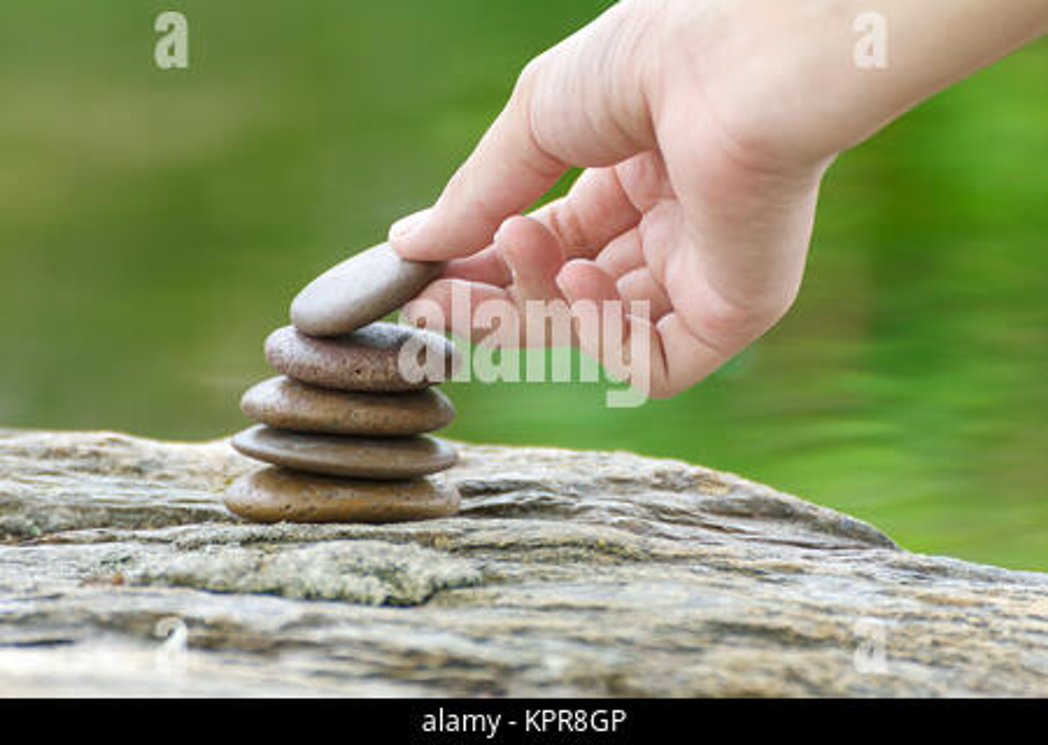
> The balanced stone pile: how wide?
2.1 in
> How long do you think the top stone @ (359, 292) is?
1.7 in
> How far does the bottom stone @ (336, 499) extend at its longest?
2.6 in
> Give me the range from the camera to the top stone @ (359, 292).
18.8 in
